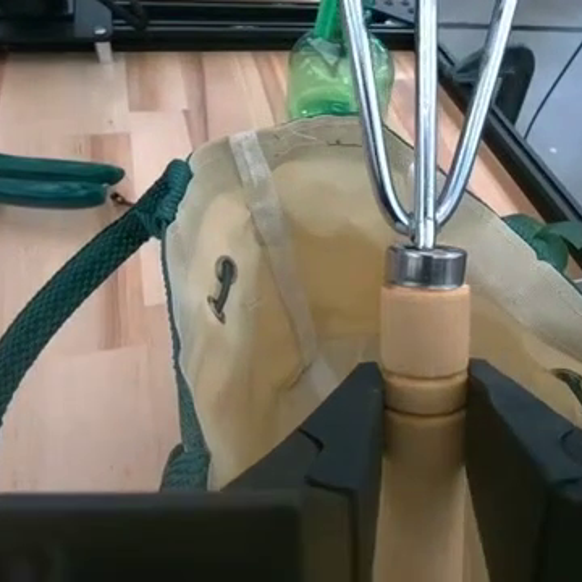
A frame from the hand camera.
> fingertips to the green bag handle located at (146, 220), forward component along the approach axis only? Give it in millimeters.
63 mm
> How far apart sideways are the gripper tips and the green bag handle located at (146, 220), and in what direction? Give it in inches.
left: 3.2 in
